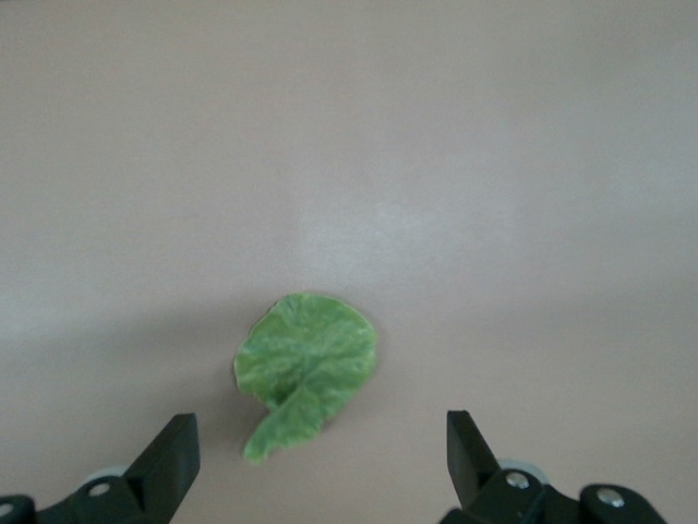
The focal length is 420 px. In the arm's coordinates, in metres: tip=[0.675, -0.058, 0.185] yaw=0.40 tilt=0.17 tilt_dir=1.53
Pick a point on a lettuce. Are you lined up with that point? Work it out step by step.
Lettuce: at (305, 376)
Where the gripper would land: (319, 344)
Offset right in the image ≈ -0.012 m
Offset up in the image ≈ -0.026 m
Image right, in the arm's axes = (cos(yaw), sin(yaw)) = (cos(0.40), sin(0.40)) = (0.921, 0.389)
Image up, in the arm's axes = (-sin(yaw), cos(yaw)) = (-0.389, 0.921)
Move = offset right × image right + offset up × image up = -0.012 × (0.921, 0.389) + (-0.026) × (-0.389, 0.921) = (-0.001, -0.029) m
Goal = tip + move = (0.675, -0.058) + (-0.001, -0.029) = (0.674, -0.087) m
Distance to move = √((-0.001)² + (-0.029)²) = 0.029 m
Lined up (within 0.02 m)? 0.029 ≥ 0.02, so no
